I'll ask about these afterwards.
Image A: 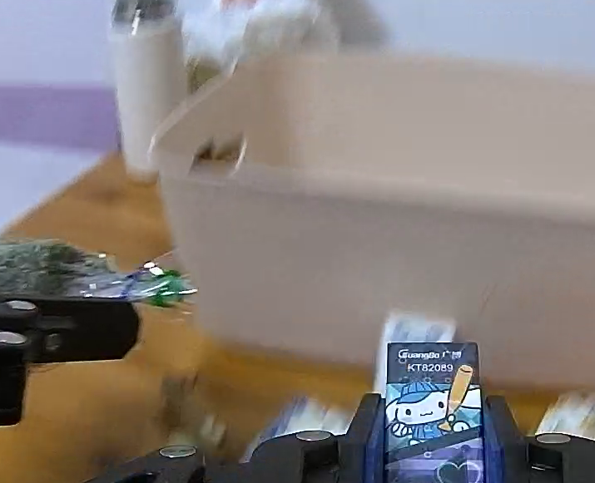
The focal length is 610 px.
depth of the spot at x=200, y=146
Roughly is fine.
367 mm.
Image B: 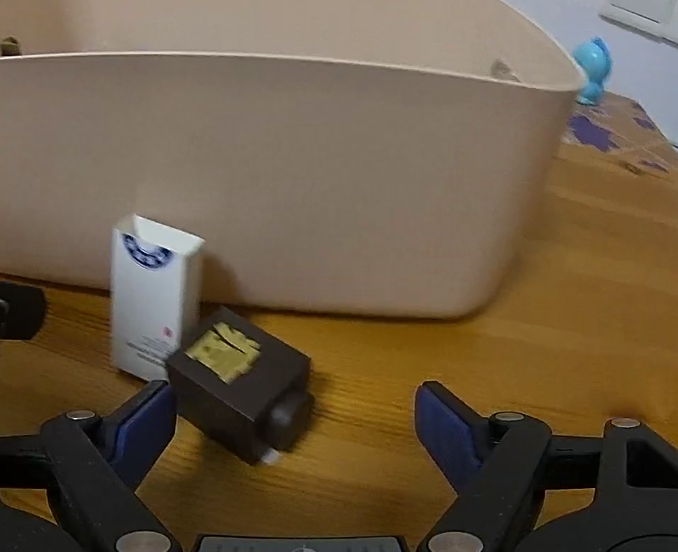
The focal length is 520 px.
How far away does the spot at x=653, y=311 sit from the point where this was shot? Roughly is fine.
264 mm.
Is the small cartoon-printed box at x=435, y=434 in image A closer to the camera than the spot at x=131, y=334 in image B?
Yep.
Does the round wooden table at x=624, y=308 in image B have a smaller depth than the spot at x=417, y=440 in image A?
Nope.
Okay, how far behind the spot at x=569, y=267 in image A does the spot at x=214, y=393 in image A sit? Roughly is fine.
87 mm.
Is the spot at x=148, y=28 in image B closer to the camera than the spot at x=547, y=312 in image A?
Nope.
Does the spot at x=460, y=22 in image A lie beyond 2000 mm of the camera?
Nope.
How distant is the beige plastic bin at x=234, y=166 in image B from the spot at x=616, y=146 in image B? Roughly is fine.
397 mm.
